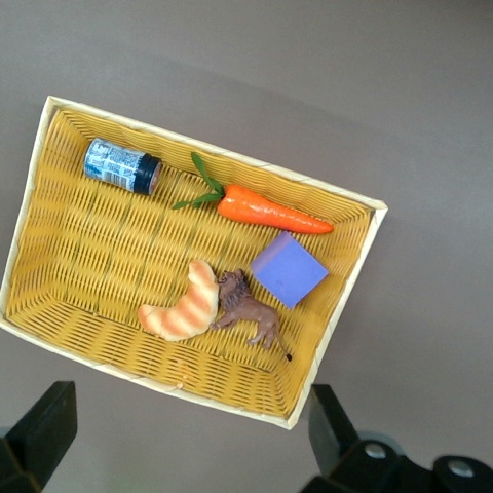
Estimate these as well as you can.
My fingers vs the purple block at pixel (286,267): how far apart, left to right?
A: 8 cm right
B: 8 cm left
A
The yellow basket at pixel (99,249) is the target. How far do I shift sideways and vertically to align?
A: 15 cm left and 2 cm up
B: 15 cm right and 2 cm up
A
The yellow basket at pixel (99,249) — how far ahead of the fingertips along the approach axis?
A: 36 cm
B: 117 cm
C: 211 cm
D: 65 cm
A
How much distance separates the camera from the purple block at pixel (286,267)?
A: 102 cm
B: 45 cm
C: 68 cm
B
